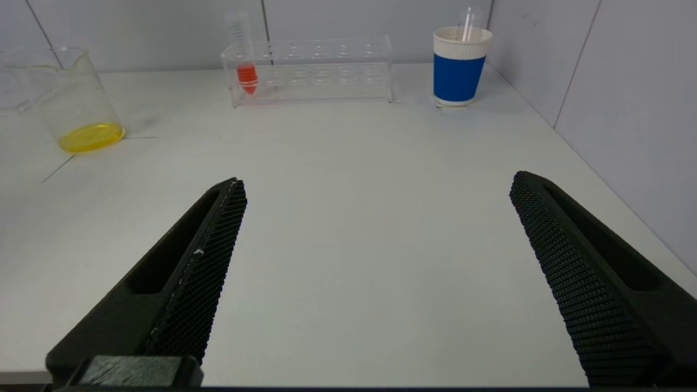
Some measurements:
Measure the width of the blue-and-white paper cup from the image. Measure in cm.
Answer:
6.2
